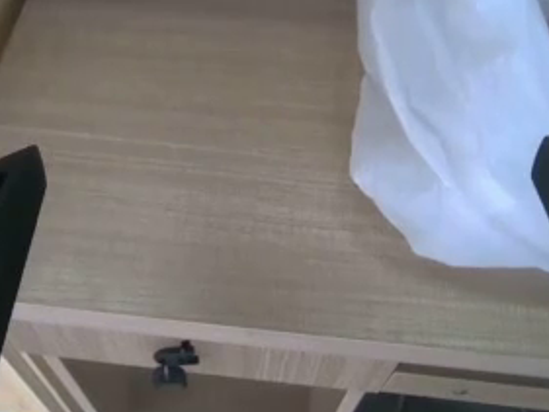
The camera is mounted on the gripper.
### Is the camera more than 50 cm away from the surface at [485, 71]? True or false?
false

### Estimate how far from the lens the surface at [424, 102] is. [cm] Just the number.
38

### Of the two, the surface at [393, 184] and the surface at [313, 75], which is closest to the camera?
surface at [393, 184]

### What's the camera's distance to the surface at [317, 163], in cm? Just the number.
44

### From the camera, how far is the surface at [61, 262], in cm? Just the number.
38

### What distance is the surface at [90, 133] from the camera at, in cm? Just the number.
44

